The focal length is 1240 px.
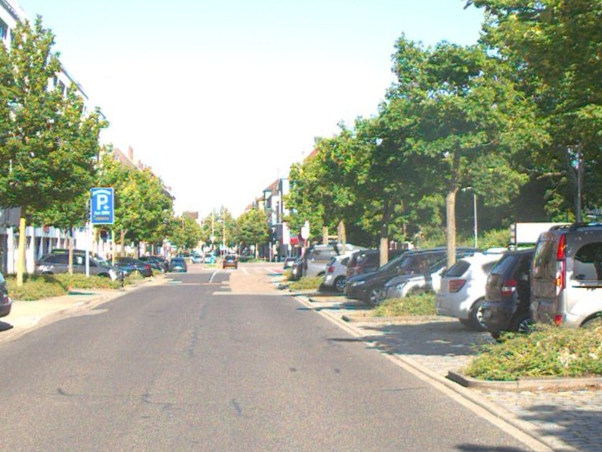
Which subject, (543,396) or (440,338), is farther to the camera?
(440,338)

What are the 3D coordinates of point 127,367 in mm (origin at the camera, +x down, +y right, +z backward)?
(1809, -2332, -16547)

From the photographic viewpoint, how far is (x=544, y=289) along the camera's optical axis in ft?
57.9

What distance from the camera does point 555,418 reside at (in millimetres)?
11204

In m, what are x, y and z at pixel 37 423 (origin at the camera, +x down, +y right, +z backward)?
(1.70, -2.38, -11.11)

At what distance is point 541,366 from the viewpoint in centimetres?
1450

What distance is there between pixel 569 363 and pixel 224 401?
14.1ft

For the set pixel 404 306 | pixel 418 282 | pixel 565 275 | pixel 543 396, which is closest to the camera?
pixel 543 396

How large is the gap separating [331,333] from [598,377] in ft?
30.9

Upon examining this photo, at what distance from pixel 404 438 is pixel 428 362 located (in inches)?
286

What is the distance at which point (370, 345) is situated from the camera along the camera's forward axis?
2062cm

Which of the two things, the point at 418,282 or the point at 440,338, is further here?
the point at 418,282

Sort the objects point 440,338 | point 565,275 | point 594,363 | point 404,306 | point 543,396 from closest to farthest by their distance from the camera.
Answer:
point 543,396 → point 594,363 → point 565,275 → point 440,338 → point 404,306

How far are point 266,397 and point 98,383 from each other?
2561 millimetres

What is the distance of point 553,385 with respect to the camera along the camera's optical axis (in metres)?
13.9

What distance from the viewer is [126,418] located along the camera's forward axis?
451 inches

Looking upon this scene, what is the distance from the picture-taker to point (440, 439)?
33.4 feet

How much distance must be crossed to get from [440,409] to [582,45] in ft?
17.4

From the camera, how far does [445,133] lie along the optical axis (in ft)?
95.1

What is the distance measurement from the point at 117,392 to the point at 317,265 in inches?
1611

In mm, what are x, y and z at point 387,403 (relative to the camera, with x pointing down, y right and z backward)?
(1708, 880, -12560)

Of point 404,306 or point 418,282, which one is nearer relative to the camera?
point 404,306

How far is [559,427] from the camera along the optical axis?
35.2ft
